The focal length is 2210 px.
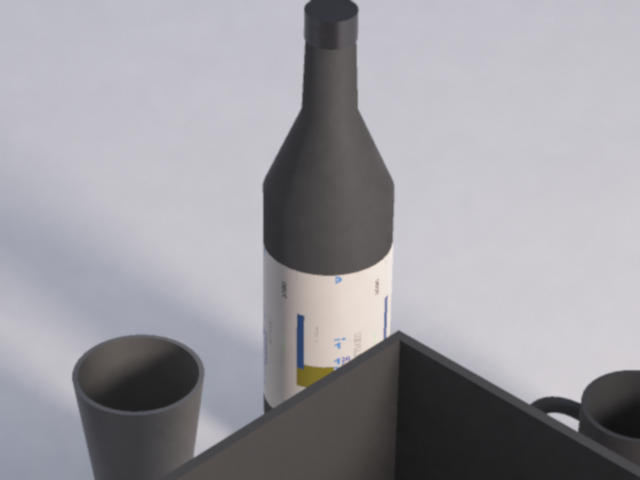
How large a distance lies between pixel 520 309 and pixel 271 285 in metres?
0.26

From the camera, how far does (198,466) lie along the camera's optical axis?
100.9 cm

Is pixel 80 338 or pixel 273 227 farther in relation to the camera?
pixel 80 338

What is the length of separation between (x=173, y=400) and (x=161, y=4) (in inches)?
23.87

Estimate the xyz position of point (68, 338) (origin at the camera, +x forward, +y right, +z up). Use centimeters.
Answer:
(145.7, -16.6, -6.5)

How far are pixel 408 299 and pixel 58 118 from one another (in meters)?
0.35

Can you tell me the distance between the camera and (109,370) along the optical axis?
4.284 feet

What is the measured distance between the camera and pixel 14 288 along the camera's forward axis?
4.932 feet

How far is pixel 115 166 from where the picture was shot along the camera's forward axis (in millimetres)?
1634

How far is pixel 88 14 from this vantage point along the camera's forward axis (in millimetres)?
1829

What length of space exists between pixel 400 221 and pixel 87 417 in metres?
0.39

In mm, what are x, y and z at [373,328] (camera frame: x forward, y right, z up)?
(1293, 31, -52)

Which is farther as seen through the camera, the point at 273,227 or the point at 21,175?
the point at 21,175

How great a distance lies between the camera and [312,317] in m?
1.27

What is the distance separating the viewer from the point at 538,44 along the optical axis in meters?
1.79

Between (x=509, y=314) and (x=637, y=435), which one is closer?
(x=637, y=435)

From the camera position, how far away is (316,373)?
129.8cm
